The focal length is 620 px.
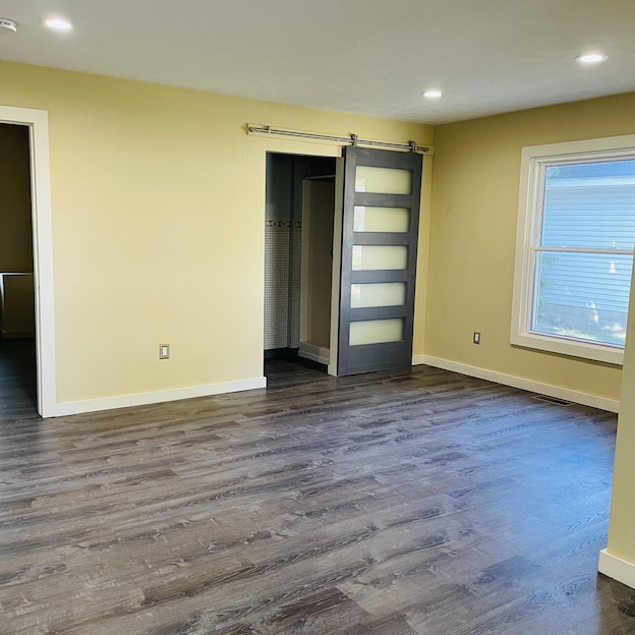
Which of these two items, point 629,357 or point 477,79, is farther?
point 477,79

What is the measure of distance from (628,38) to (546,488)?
241cm

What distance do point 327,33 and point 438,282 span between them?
343 centimetres

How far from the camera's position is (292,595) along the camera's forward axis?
2.31m

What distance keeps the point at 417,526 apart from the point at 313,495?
0.58 m

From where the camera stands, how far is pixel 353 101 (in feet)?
16.2

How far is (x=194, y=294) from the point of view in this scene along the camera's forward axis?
488 centimetres

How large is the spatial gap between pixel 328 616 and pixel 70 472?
73.8 inches

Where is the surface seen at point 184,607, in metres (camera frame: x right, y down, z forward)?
(-0.48, 1.04, 2.23)

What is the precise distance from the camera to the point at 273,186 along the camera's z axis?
6.26m

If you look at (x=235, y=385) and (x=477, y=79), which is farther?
(x=235, y=385)

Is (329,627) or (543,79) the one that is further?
(543,79)

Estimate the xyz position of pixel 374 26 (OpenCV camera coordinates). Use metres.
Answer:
(0.29, -1.45, 3.09)

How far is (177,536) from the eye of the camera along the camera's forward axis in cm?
274

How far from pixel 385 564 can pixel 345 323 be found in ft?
10.9

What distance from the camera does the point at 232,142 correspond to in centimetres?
489

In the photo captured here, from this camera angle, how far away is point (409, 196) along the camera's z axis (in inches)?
235

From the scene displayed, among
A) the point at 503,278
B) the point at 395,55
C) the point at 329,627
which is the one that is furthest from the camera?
the point at 503,278

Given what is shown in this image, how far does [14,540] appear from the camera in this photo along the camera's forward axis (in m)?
2.66

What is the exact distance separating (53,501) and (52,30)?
96.1 inches

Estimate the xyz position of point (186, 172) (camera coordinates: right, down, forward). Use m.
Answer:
(-1.00, -1.11, 4.72)

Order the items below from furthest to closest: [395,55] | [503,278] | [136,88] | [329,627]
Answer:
[503,278], [136,88], [395,55], [329,627]

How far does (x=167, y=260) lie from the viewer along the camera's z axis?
4713 mm
